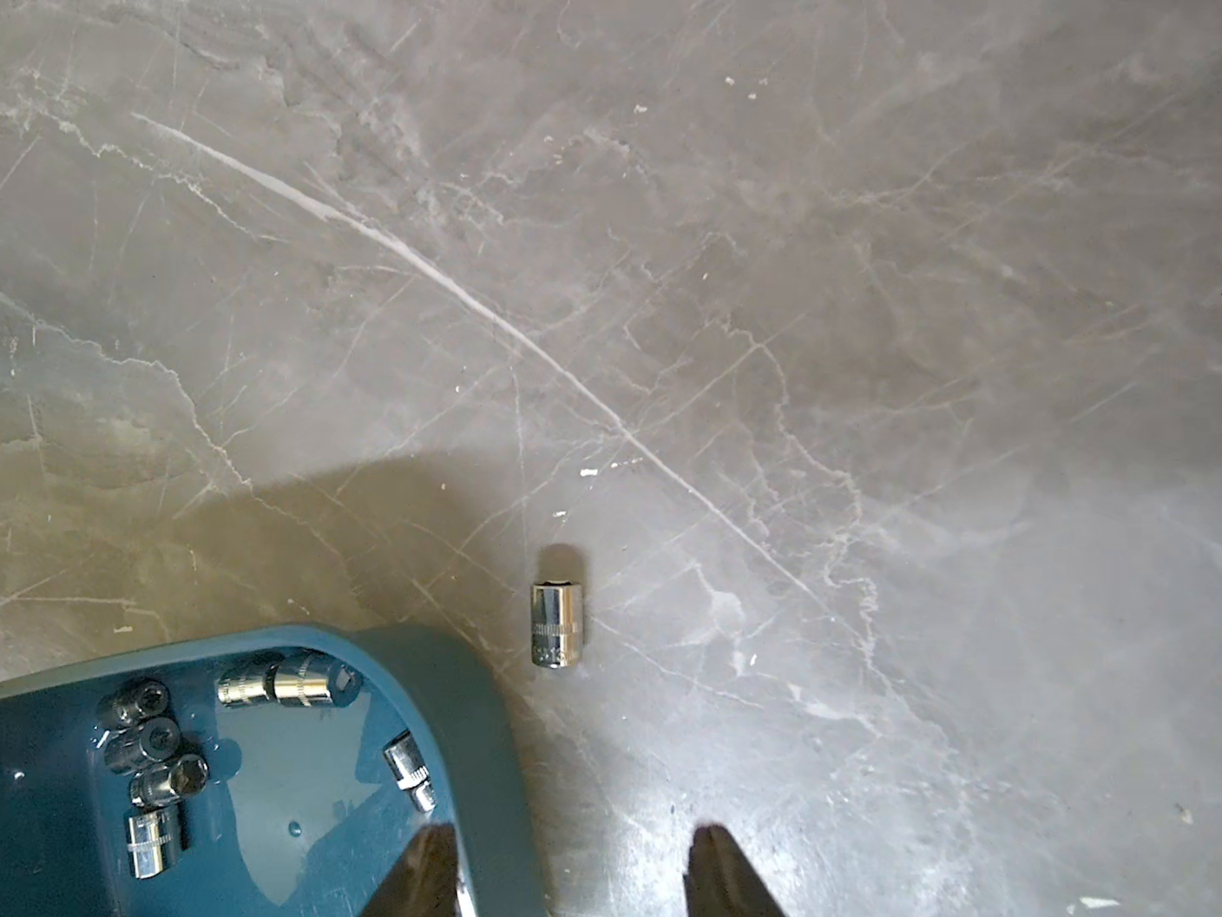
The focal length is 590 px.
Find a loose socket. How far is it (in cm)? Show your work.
Location: (556, 622)
Endpoints: (556, 582), (556, 668)
Size in pixels = 668 − 582 = 86 px
Actual size ≈ 2.9 cm
Depth = focal length × actual size ÷ size in pixels = 590 × 2.9 ÷ 86 = 19.9 cm
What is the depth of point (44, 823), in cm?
26.1
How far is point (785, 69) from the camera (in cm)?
18.6
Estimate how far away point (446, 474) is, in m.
0.226
